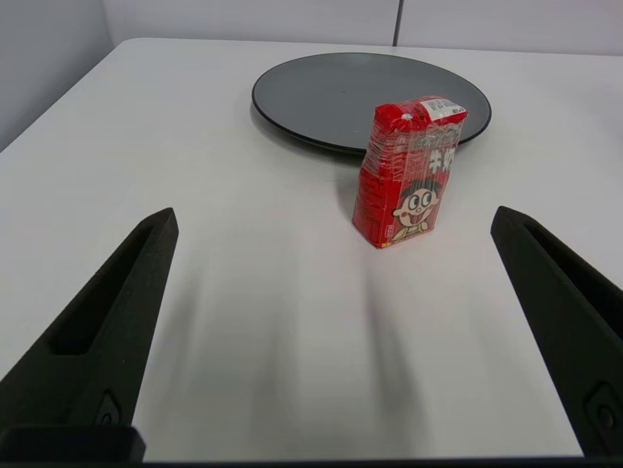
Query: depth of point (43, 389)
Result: ~6.6 cm
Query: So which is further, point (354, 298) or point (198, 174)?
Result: Point (198, 174)
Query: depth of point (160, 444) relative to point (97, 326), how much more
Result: ~8.5 cm
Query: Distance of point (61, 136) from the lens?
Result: ~35.9 cm
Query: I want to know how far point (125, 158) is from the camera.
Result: ~33.5 cm
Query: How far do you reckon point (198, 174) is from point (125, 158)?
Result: ~6.6 cm
